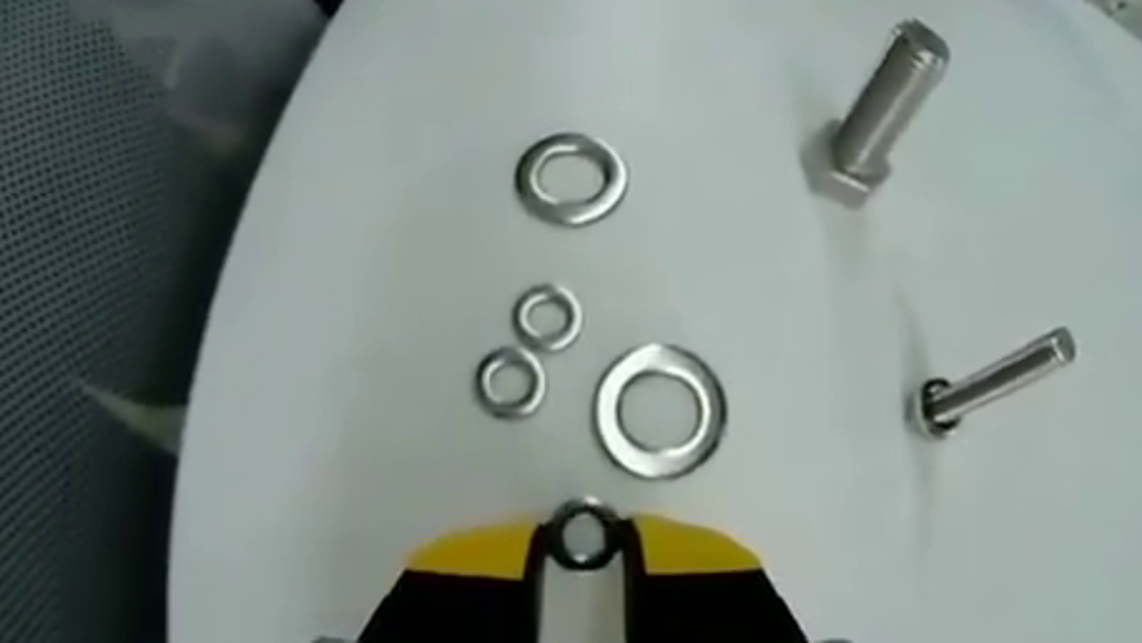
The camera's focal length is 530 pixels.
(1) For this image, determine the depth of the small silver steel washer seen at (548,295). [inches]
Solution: I'd estimate 6.0 inches.
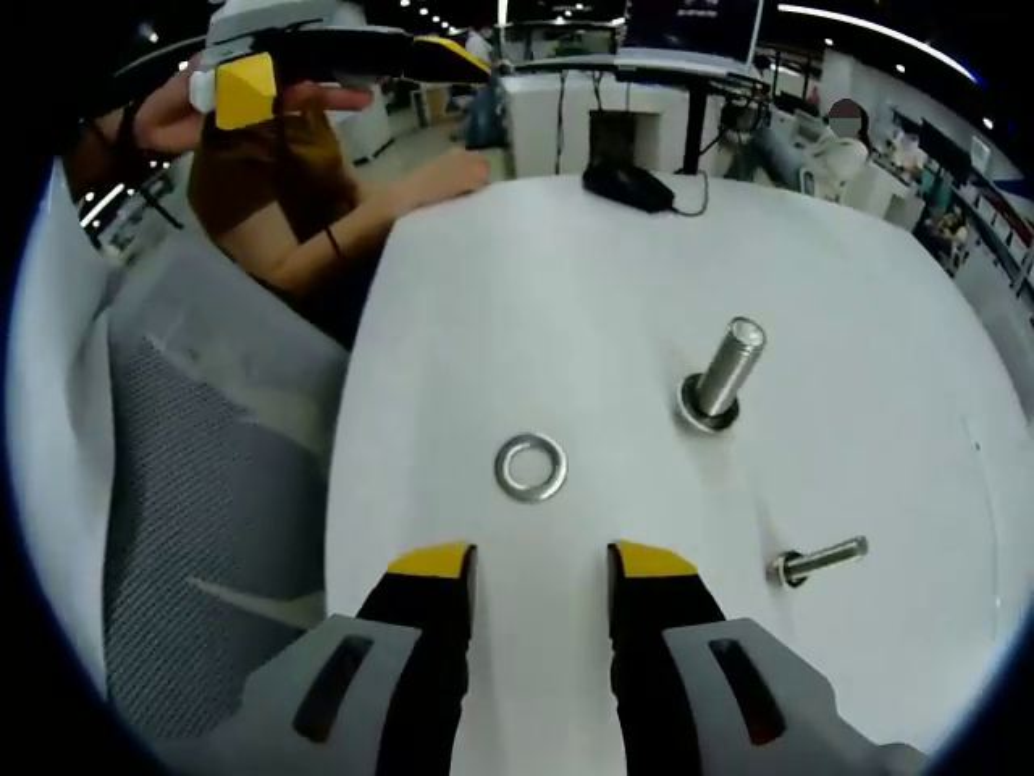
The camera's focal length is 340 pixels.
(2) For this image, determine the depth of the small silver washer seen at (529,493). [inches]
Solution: I'd estimate 6.3 inches.
